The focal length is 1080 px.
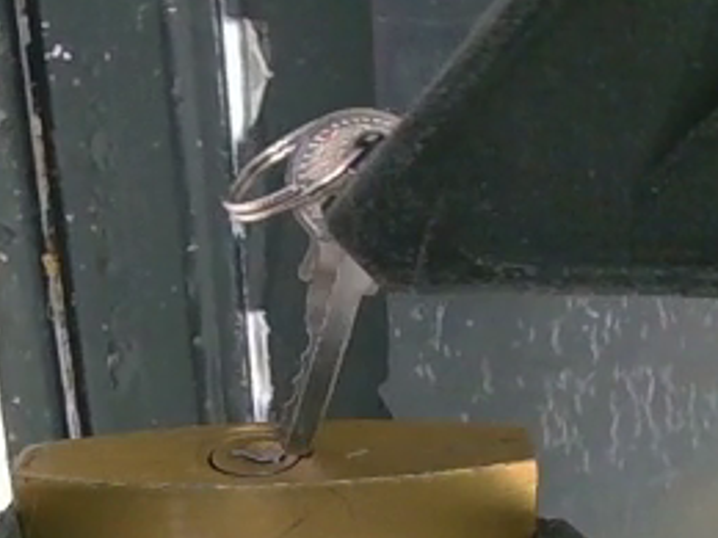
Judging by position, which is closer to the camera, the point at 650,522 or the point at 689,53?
the point at 689,53

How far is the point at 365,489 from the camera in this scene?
0.13 m

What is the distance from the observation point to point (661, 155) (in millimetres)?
109

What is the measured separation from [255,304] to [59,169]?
0.270 feet

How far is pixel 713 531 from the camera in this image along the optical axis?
57.0cm

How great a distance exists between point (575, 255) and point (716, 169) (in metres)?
0.02

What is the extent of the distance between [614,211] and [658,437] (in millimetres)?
446

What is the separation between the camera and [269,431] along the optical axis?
0.14 meters

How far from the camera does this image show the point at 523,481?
0.13 metres

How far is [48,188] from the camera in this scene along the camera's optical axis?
1.099 ft

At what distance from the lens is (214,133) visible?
1.203 feet

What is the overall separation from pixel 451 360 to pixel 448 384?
10mm

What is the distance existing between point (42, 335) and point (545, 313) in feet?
0.73

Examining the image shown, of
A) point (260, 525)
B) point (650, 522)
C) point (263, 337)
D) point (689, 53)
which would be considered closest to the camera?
point (689, 53)

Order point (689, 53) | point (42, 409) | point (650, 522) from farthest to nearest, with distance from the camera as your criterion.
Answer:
point (650, 522) → point (42, 409) → point (689, 53)

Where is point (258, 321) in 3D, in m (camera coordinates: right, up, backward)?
(-0.035, -0.019, -0.379)

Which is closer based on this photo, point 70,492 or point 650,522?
point 70,492

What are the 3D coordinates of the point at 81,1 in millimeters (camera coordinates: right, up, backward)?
(-84, 80, -336)

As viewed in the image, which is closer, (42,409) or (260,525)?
(260,525)

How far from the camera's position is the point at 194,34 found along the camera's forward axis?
14.14 inches

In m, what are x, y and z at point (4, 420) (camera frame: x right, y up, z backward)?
(-0.110, -0.047, -0.329)

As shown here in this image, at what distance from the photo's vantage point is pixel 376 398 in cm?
41.6
